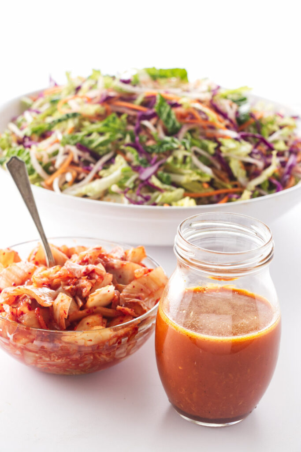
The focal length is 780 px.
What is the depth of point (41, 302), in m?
0.496
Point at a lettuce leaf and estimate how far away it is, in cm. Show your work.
Pixel: (102, 182)
Endpoints: (74, 195), (127, 163)
Size in the image = sqrt((127 - 74)^2 + (195 - 163)^2) = 62 px
True size ≈ 5.9 cm
Depth = focal length * true size / size in the image = 780 * 5.9 / 62 = 74.2 cm
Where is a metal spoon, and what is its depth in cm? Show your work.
Pixel: (29, 201)
Endpoints: (13, 156), (52, 266)
Size in the image = sqrt((52 - 13)^2 + (266 - 156)^2) = 117 px
True size ≈ 8.6 cm
Depth = focal length * true size / size in the image = 780 * 8.6 / 117 = 57.3 cm
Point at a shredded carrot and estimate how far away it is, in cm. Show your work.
Pixel: (213, 192)
Endpoints: (185, 195), (243, 189)
Size in the image = sqrt((243 - 185)^2 + (195 - 189)^2) = 58 px
True size ≈ 5.6 cm
Depth = focal length * true size / size in the image = 780 * 5.6 / 58 = 75.3 cm
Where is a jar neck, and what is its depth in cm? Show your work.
Pixel: (224, 244)
Endpoints: (175, 241), (273, 247)
Size in the image = sqrt((273 - 175)^2 + (247 - 241)^2) = 98 px
True size ≈ 6.2 cm
Depth = focal length * true size / size in the image = 780 * 6.2 / 98 = 49.3 cm
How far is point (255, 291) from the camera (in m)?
0.480
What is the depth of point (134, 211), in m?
0.637
